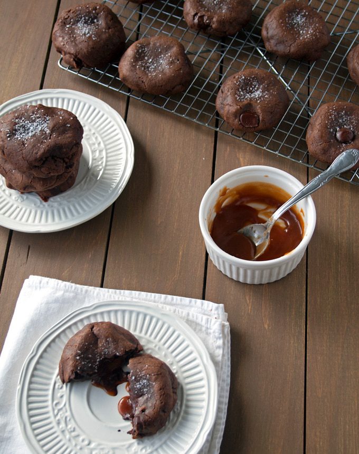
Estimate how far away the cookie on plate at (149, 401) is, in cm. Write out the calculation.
Edge pixels: (146, 353), (146, 437)
Physical size ≈ 6.3 cm
Apparent size = 437 - 353 = 84 px
Focal length ≈ 930 px
Depth = focal length · physical size / apparent size = 930 · 6.3 / 84 = 69.8 cm
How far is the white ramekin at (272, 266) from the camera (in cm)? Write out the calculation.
Edge pixels: (257, 165), (257, 285)
Physical size ≈ 9.8 cm
Apparent size = 285 - 165 = 120 px
Depth = focal length · physical size / apparent size = 930 · 9.8 / 120 = 76.0 cm
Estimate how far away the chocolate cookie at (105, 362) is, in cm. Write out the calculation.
Edge pixels: (102, 321), (66, 383)
Physical size ≈ 5.6 cm
Apparent size = √((102 - 66)² + (383 - 321)²) = 72 px
Depth = focal length · physical size / apparent size = 930 · 5.6 / 72 = 72.3 cm
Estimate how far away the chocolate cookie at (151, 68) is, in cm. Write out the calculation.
Edge pixels: (118, 67), (193, 68)
Physical size ≈ 6.8 cm
Apparent size = √((193 - 118)² + (68 - 67)²) = 75 px
Depth = focal length · physical size / apparent size = 930 · 6.8 / 75 = 84.3 cm
